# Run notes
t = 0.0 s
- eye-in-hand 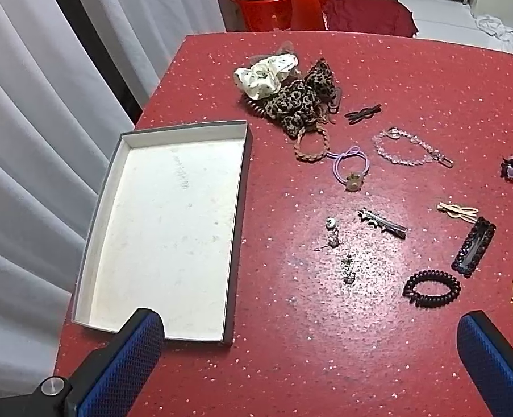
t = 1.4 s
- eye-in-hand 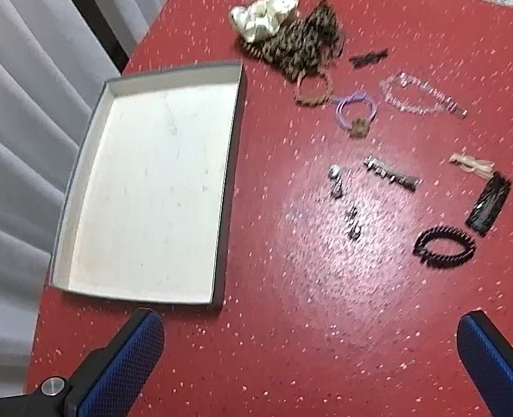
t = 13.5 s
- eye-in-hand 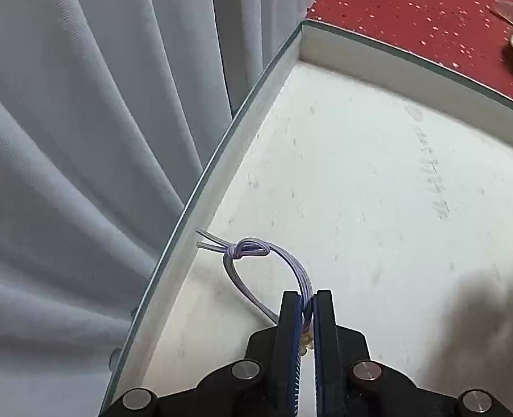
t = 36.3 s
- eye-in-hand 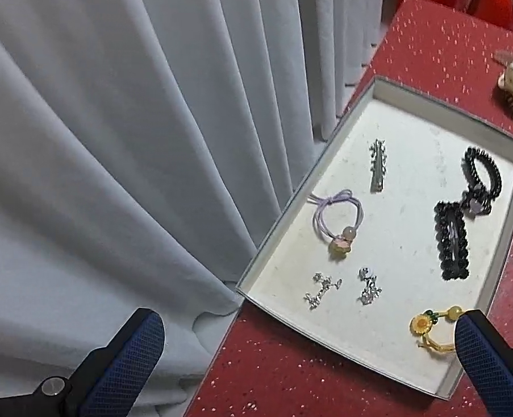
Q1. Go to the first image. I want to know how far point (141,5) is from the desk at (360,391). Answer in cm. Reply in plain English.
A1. Looks like 88.3 centimeters.

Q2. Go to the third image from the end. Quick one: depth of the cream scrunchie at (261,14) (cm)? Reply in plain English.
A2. 43.1 centimeters from the camera.

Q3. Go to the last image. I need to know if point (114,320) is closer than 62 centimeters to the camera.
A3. yes

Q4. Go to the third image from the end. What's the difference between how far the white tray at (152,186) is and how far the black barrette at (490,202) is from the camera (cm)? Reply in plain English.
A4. by 8.5 centimeters

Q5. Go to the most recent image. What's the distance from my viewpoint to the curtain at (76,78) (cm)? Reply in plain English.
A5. I'd say 27.8 centimeters.

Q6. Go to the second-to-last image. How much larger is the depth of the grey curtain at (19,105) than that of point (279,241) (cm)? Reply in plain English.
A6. The grey curtain at (19,105) is farther by 3.5 centimeters.

